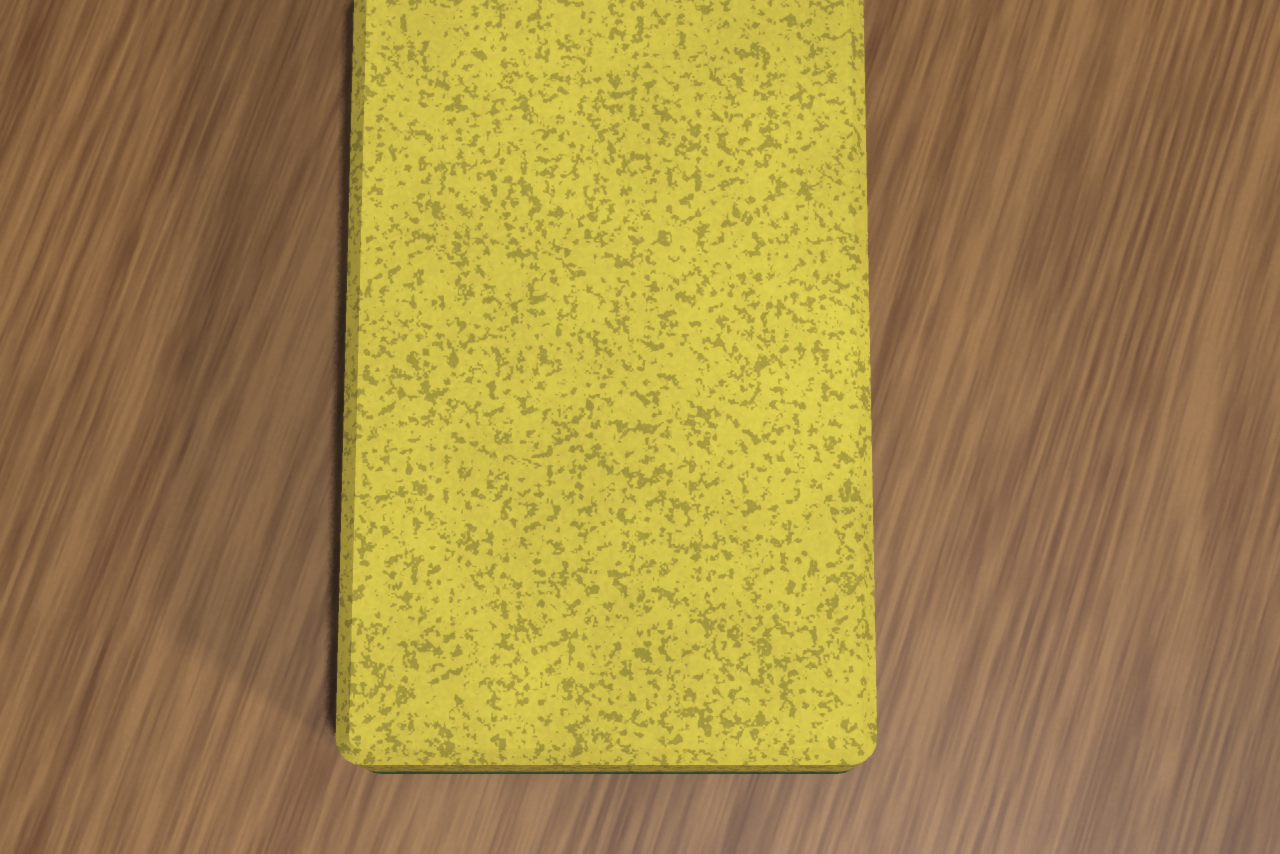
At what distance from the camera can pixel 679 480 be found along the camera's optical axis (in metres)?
0.314

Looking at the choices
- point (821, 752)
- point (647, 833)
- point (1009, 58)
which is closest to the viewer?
point (821, 752)

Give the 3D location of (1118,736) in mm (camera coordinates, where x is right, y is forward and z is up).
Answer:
(67, 333, -43)

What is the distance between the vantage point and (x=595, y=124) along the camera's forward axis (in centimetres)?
32.3

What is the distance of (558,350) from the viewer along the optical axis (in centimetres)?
31.7

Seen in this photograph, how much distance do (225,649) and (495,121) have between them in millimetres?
84

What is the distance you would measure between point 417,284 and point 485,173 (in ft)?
0.059

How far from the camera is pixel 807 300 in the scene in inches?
12.54

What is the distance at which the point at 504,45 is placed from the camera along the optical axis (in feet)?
1.068

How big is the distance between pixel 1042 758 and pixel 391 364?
4.16 inches

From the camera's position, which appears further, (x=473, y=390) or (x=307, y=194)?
(x=307, y=194)

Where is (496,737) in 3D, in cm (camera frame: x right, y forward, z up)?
(-1.9, 30.7, -4.0)

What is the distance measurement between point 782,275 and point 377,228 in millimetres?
55

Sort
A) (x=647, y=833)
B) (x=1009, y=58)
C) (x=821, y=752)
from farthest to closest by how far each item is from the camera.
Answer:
(x=1009, y=58) → (x=647, y=833) → (x=821, y=752)

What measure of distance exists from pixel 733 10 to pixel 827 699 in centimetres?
9.5

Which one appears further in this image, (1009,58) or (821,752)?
(1009,58)

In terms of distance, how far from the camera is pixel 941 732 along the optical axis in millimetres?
333

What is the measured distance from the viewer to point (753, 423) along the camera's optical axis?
31.5 cm

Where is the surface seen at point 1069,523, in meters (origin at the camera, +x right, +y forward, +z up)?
(0.061, 0.339, -0.014)

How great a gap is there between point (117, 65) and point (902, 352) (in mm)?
123

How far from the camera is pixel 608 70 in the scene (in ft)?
1.066

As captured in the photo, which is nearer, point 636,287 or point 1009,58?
point 636,287

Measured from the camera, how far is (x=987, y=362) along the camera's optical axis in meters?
0.343
